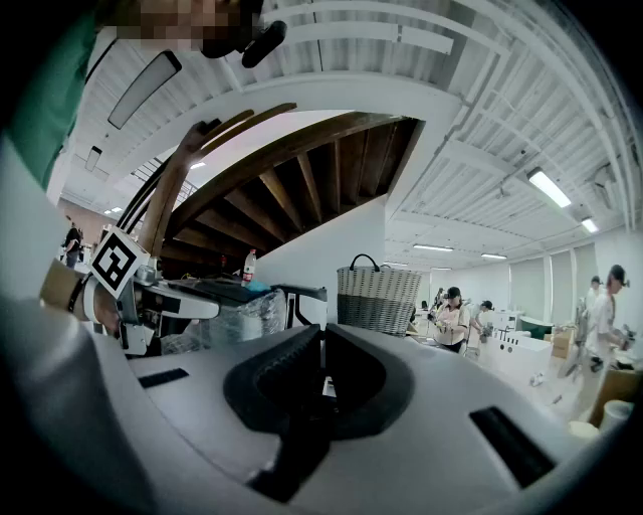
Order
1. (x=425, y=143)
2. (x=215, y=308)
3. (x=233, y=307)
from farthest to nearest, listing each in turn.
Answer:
(x=425, y=143) → (x=233, y=307) → (x=215, y=308)

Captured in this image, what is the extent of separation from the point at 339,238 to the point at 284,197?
3.114 feet

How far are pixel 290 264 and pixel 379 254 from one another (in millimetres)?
1201

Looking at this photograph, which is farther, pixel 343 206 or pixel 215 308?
pixel 343 206

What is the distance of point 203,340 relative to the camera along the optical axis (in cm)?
51.9

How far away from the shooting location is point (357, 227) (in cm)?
204.3

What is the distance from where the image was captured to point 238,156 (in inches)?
32.89

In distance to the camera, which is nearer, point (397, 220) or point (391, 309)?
point (391, 309)

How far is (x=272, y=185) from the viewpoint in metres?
1.070

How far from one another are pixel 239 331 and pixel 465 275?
6.283 meters

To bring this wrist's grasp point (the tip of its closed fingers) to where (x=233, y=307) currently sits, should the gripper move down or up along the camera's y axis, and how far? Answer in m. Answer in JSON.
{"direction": "down", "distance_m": 0.184}

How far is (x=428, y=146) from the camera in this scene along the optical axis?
39.89 inches

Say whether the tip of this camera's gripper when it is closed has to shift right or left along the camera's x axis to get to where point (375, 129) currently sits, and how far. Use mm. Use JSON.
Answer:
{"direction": "right", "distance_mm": 426}

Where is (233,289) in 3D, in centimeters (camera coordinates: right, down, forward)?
(-46.2, 18.4, 69.2)

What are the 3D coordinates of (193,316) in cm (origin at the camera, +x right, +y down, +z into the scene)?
(-17.3, 8.4, 15.4)

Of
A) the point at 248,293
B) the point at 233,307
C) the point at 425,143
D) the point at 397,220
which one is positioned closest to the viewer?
the point at 233,307

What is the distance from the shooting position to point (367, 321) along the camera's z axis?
0.617m

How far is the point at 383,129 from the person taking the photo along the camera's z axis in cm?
100.4

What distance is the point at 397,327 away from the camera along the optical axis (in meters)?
0.604

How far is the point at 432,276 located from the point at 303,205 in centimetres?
462.8

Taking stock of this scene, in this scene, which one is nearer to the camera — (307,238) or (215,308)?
(215,308)

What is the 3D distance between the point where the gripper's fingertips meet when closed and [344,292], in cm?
64.6

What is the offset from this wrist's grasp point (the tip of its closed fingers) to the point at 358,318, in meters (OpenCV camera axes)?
(0.156, 0.239, 0.532)

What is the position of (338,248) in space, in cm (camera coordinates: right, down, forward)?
(17.7, -5.4, 200.0)

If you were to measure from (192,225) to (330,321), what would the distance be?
1.810m

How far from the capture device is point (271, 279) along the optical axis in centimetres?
195.4

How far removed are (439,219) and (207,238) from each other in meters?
3.778
